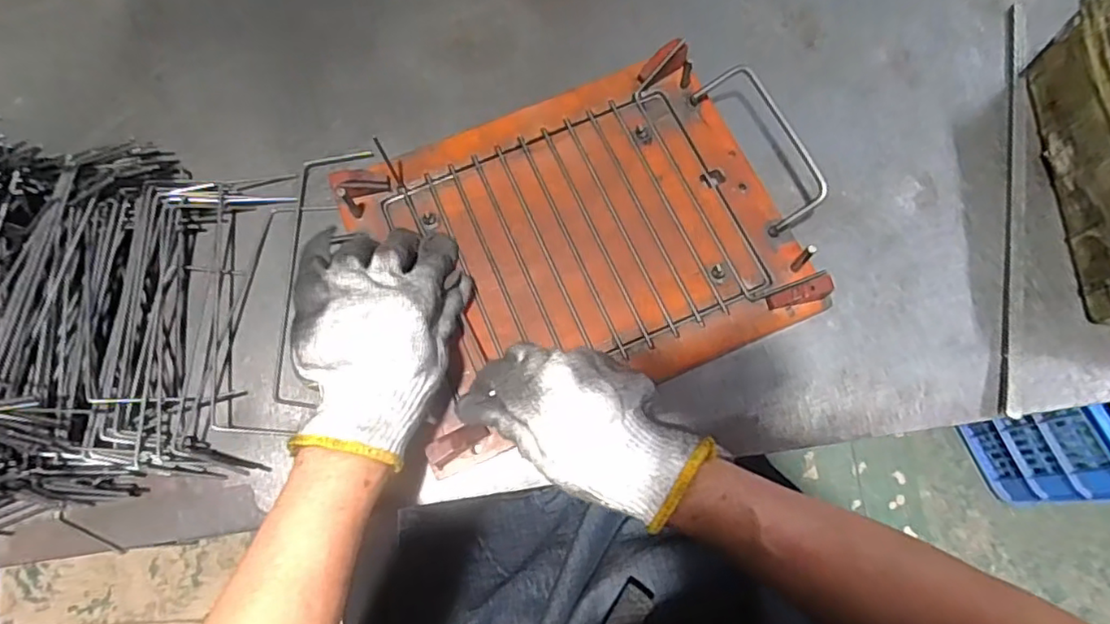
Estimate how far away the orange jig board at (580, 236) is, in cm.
44.8
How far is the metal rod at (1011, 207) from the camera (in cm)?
46.6
